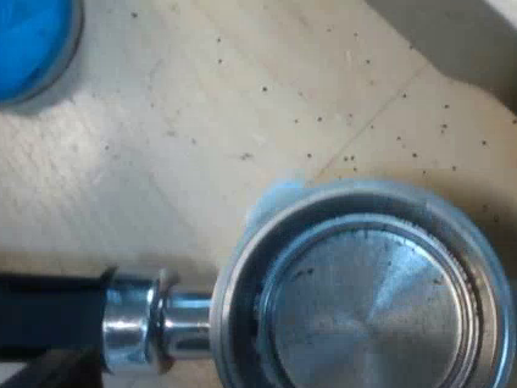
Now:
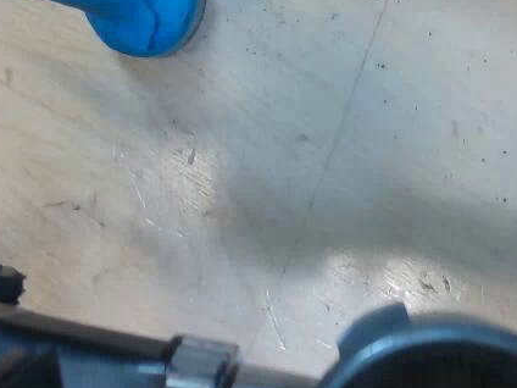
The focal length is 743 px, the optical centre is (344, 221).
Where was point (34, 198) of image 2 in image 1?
out of view
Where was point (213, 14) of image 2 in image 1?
[78, 79]
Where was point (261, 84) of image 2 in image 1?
[110, 203]
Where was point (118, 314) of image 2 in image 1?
out of view
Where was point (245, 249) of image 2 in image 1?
out of view
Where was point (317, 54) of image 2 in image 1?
[205, 196]
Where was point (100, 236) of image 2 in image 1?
out of view
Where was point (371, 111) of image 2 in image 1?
hidden
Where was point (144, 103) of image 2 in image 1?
out of view
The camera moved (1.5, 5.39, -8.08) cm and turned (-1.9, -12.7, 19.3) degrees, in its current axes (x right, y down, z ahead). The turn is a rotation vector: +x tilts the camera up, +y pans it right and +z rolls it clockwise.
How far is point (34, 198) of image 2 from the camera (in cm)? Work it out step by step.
Match in image 1: out of view, so can't triangulate
Depth by eye ≈ 32.7 cm
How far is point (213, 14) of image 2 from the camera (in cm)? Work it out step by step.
Match in image 1: (78, 79)
Lens distortion: small
With the camera's turn undone = (78, 79) rotated by (1.9, 12.7, -19.3) degrees = (216, 127)
Parallax in y = 127 - 14 = 113 px
Pixels from centre = 127 - 221 = -94 px
Depth = (focal length * move down - pixels from centre * move ahead) / parallax = (743 * 5.39 - (-94) * (-8.08)) / 113 = (4004.77 - 759.52) / 113 = 3245.25 / 113 = 28.7 cm
